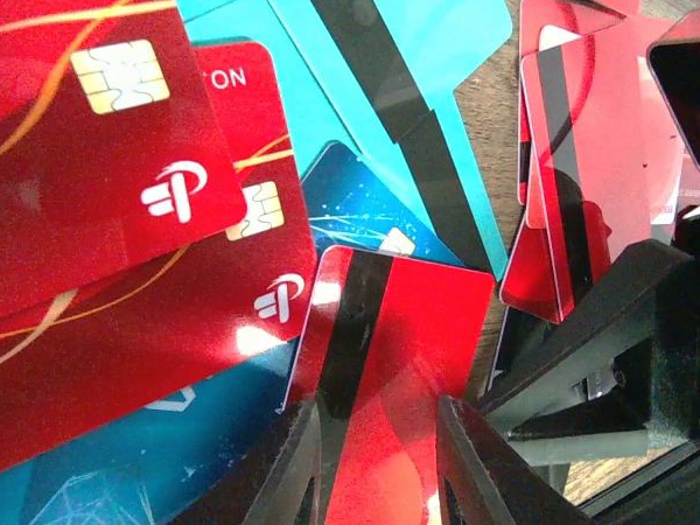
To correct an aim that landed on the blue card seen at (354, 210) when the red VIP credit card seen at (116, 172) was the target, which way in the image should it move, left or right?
Left
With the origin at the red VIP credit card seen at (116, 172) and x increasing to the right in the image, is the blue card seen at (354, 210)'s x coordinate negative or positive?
Positive
